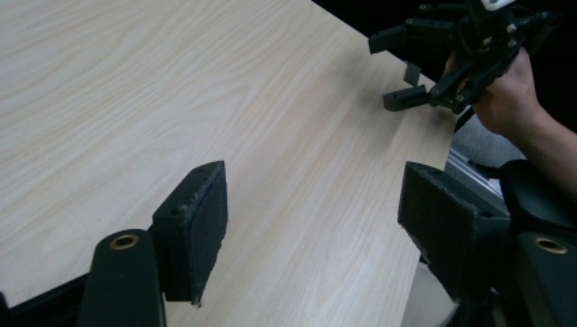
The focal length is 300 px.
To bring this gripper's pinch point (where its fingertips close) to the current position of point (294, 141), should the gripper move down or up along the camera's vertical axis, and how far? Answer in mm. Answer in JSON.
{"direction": "up", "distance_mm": 30}

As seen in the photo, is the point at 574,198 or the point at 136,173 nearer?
the point at 136,173

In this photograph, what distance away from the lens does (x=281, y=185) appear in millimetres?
267

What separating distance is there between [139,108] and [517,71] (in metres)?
0.38

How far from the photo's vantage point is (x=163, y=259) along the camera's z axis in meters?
0.07

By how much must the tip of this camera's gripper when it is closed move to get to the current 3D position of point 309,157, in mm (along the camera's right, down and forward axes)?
(11, -14, 179)

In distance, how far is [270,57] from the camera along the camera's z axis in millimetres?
347

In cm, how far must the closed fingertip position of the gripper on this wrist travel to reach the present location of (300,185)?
16.0

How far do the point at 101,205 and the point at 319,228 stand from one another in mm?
171

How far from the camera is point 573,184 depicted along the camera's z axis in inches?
13.85

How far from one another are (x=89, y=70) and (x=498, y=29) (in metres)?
0.36

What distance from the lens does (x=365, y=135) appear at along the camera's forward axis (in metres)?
0.33

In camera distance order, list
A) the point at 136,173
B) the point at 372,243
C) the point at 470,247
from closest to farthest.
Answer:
the point at 470,247, the point at 136,173, the point at 372,243

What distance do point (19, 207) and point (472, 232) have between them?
261 mm

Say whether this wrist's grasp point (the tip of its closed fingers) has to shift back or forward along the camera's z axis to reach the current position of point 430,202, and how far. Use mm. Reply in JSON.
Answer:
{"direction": "back", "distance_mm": 31}

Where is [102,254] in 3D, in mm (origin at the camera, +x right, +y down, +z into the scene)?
(-39, 19, 61)

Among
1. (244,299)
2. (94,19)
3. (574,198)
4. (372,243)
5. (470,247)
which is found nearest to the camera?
(470,247)

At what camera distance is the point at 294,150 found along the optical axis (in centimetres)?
29.1

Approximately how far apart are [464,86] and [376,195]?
132 millimetres

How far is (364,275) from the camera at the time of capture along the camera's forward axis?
24.9cm

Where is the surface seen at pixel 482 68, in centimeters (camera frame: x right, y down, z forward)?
(18.1, -8.9, 27.4)

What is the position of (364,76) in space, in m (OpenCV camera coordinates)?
(0.097, -0.111, 0.378)

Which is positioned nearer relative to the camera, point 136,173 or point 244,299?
point 244,299

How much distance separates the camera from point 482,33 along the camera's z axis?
0.27 meters

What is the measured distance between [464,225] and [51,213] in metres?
0.25

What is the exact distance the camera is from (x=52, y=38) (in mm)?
269

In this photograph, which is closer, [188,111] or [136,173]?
[136,173]
